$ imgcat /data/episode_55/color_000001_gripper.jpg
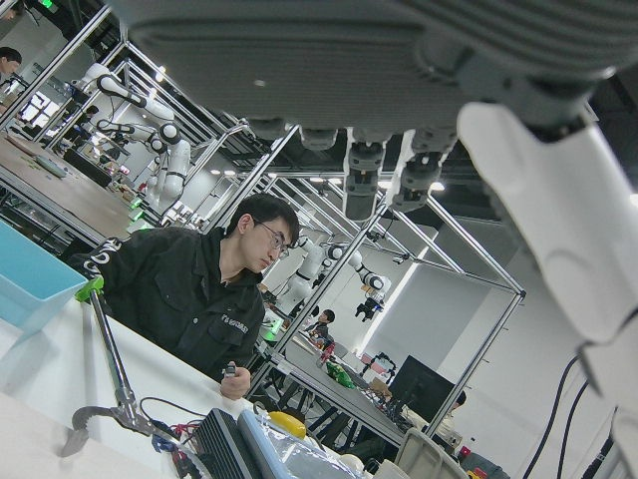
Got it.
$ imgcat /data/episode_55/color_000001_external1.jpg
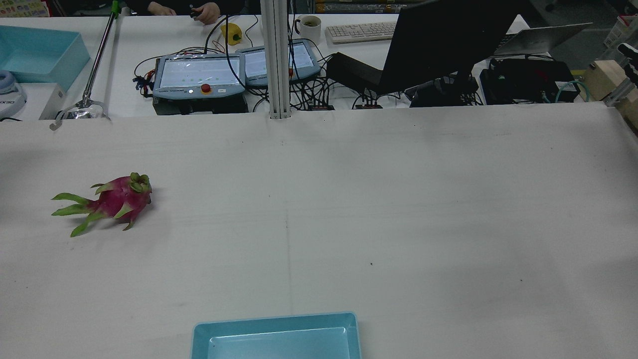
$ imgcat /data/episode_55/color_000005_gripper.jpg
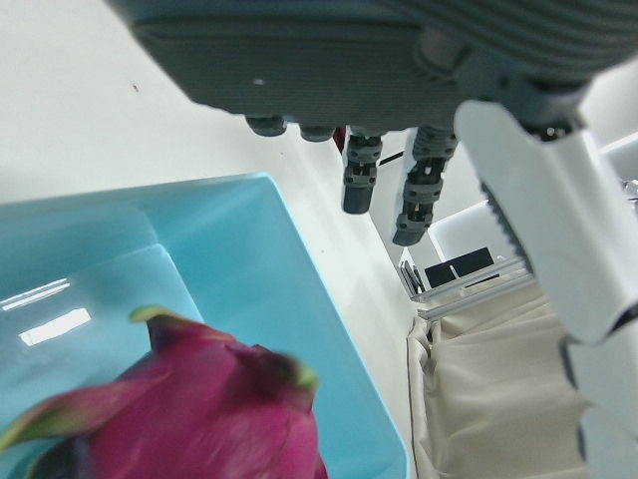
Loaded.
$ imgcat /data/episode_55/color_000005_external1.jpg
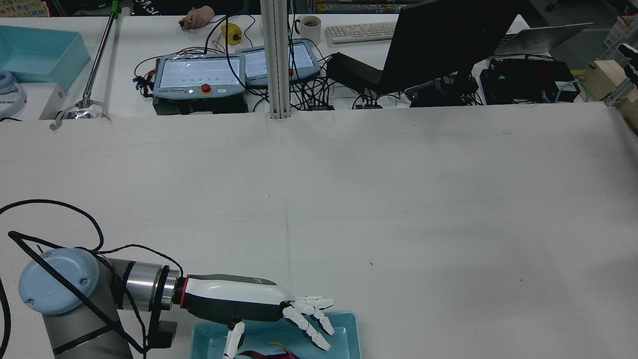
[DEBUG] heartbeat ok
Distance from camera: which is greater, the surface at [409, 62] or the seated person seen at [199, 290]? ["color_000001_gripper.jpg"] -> The seated person seen at [199, 290].
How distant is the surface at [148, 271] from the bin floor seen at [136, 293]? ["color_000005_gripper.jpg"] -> 2.4 cm.
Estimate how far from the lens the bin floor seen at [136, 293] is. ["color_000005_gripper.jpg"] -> 30.0 cm.
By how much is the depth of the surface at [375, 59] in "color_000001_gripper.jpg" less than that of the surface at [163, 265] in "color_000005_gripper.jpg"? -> 24.9 cm.
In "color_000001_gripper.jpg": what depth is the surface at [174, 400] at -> 89.5 cm.
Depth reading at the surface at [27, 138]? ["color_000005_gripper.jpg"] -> 28.0 cm.
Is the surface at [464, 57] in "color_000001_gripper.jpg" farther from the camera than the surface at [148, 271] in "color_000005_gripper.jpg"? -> Nope.
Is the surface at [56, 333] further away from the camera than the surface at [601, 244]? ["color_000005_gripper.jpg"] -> Yep.
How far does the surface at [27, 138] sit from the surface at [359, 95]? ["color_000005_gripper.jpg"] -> 25.9 cm.
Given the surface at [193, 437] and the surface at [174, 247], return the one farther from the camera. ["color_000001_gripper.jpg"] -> The surface at [174, 247].
